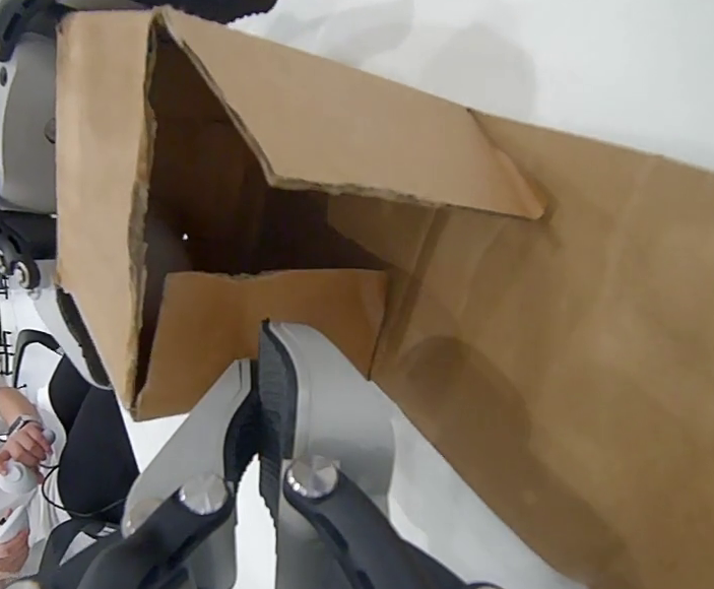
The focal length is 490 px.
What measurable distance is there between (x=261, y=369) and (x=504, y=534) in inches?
2.92

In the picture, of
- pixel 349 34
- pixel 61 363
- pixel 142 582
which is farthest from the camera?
pixel 61 363

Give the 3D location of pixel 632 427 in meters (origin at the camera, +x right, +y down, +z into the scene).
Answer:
(0.054, 0.026, 0.100)

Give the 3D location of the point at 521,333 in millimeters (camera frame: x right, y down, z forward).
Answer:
(37, 9, 119)

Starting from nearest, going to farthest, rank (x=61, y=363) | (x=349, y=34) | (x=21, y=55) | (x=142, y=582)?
(x=142, y=582)
(x=21, y=55)
(x=349, y=34)
(x=61, y=363)

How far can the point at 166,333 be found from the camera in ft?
0.362

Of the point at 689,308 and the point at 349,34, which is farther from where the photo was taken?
the point at 349,34

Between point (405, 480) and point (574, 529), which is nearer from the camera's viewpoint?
point (574, 529)

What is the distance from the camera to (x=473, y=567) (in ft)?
0.419

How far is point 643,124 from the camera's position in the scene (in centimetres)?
10.0

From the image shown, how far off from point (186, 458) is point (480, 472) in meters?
0.077

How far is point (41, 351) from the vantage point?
95.0cm

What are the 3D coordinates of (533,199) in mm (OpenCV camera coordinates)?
(38, -20, 115)

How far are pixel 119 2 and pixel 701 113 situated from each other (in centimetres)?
13.1

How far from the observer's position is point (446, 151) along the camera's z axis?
0.350 feet

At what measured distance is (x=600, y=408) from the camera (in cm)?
10.5

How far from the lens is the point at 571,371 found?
11.0 cm

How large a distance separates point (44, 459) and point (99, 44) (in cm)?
89.5

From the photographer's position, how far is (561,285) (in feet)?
0.367

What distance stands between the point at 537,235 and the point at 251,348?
7.4 centimetres

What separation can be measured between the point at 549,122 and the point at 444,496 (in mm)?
97

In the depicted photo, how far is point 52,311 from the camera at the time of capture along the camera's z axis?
15.7 cm

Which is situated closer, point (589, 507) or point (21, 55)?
point (589, 507)
